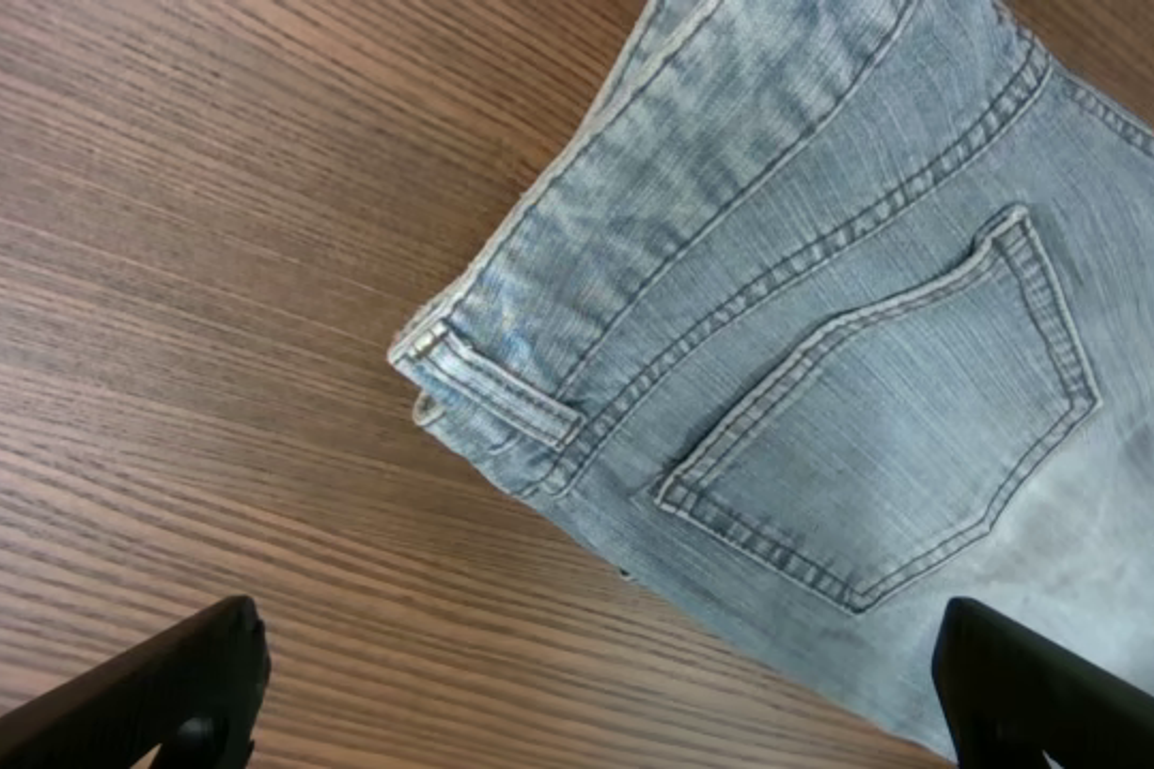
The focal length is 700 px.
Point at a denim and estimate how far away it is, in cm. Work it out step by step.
Location: (853, 338)
Opposite edges: (765, 661), (1135, 119)
Apparent size = √((1135 - 765)² + (661 - 119)²) = 656 px
True size ≈ 19.9 cm
Distance = focal length · true size / apparent size = 700 · 19.9 / 656 = 21.2 cm
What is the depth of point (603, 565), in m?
0.246
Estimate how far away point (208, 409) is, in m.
0.192
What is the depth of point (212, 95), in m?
0.165
